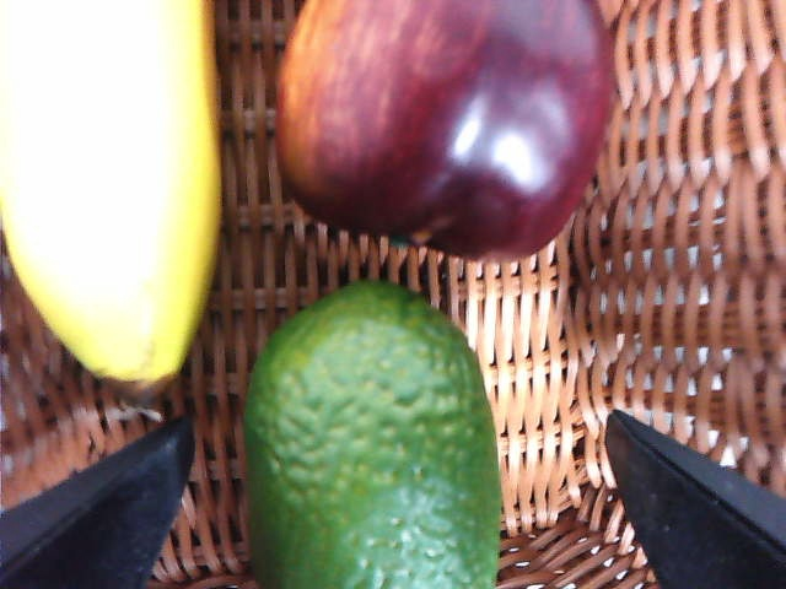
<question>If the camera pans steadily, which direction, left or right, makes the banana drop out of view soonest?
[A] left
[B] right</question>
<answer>[B]</answer>
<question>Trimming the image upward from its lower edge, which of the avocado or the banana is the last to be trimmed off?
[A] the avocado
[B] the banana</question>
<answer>[B]</answer>
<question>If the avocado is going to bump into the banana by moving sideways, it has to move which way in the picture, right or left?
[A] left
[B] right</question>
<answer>[A]</answer>
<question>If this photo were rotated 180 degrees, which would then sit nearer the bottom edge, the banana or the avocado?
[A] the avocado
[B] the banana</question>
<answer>[B]</answer>
